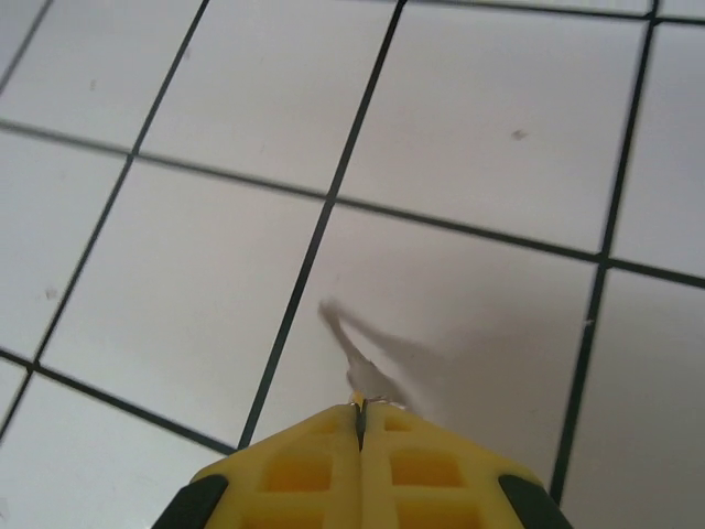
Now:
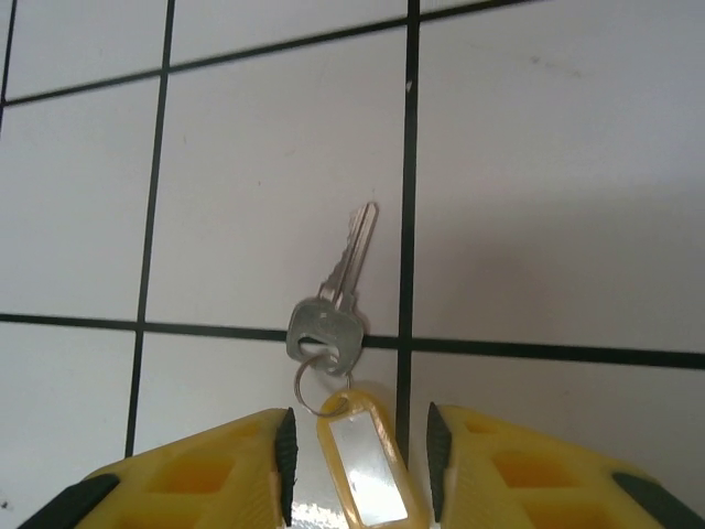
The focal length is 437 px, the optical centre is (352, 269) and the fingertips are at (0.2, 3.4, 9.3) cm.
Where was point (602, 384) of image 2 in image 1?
out of view
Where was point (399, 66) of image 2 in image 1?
[580, 298]
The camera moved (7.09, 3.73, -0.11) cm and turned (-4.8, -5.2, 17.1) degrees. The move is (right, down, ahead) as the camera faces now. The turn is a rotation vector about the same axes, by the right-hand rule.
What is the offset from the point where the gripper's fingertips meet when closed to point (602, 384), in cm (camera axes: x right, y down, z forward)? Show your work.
Match in image 1: out of view, so can't triangulate
Depth by eye: about 10.6 cm
Right of the camera = (x - centre x) * depth / focal length = (602 - 352) * 10.6 / 437 = 6.1 cm
Down from the camera = (y - centre y) * depth / focal length = (384 - 269) * 10.6 / 437 = 2.8 cm
Offset = (right, down, depth) - fingertips = (6.1, 2.8, 10.6) - (0.2, 3.4, 9.3) = (5.9, -0.6, 1.3) cm
Would closing now pinch that exact spot? no
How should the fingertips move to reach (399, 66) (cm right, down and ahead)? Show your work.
Match in image 1: (580, 298)
Lens distortion: small
With the camera's turn undone = (580, 298) rotated by (4.8, 5.2, -17.1) degrees = (627, 184)
Disparity in x = 627 - 399 = 228 px
Pixels from centre = 627 - 352 = 275 px
Depth = (focal length * move right - pixels from centre * move ahead) / disparity = (437 * 7.09 - 275 * (-0.11)) / 228 = (3098.33 - (-30.25)) / 228 = 3128.58 / 228 = 13.7 cm
Right of the camera = (x - centre x) * depth / focal length = (399 - 352) * 13.7 / 437 = 1.5 cm
Down from the camera = (y - centre y) * depth / focal length = (66 - 269) * 13.7 / 437 = -6.4 cm
Offset = (right, down, depth) - fingertips = (1.5, -6.4, 13.7) - (0.2, 3.4, 9.3) = (1.3, -9.8, 4.4) cm
Would closing now pinch that exact spot? no
